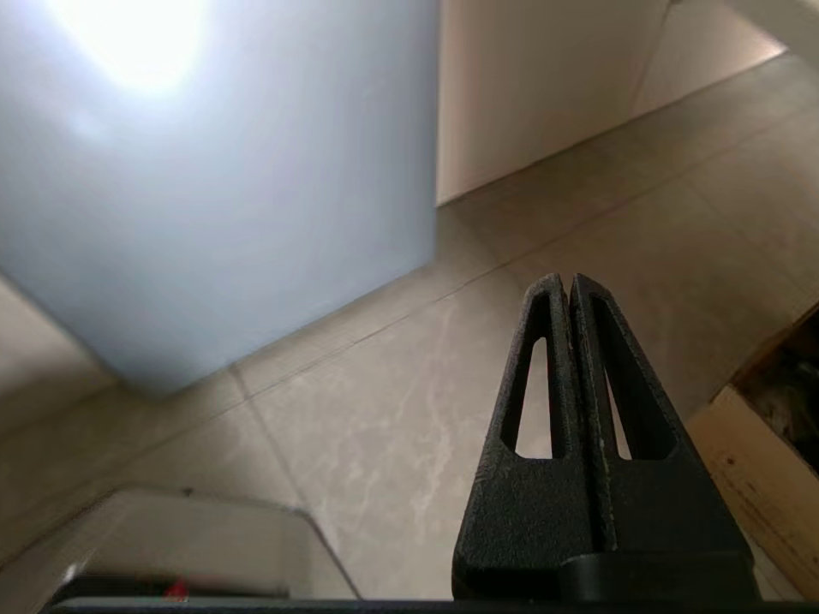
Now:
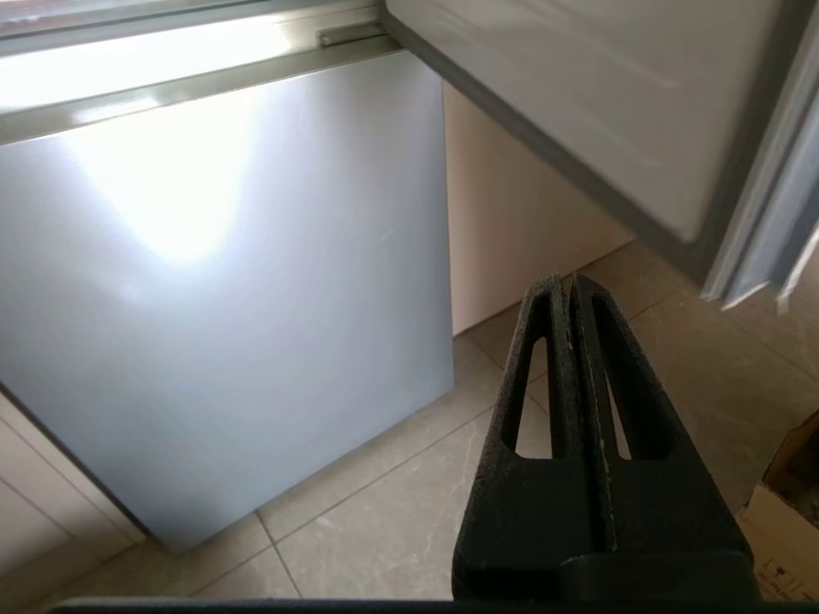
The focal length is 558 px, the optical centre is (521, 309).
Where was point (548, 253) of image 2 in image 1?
[544, 126]
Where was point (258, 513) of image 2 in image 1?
[232, 367]
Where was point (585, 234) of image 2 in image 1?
[586, 108]
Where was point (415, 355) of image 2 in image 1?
[395, 224]
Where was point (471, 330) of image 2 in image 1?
[455, 203]
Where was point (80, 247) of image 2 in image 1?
[11, 73]
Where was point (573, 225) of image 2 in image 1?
[574, 97]
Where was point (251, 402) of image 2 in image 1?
[222, 261]
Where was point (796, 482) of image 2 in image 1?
[758, 380]
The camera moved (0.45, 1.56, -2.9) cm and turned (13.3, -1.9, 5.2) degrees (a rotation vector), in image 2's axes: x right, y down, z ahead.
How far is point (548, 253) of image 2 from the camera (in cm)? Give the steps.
In image 1: (544, 126)
Lens distortion: small
With the camera's turn undone = (544, 126) rotated by (-13.3, 1.9, -5.2) degrees = (551, 259)
Disparity in y = 259 - 253 = 6 px, too small to triangulate
Estimated depth ≈ 127.2 cm
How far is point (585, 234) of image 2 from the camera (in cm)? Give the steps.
In image 1: (586, 108)
Lens distortion: small
With the camera's turn undone = (586, 108) rotated by (-13.3, 1.9, -5.2) degrees = (589, 239)
Disparity in y = 239 - 234 = 5 px, too small to triangulate
Estimated depth ≈ 132.0 cm
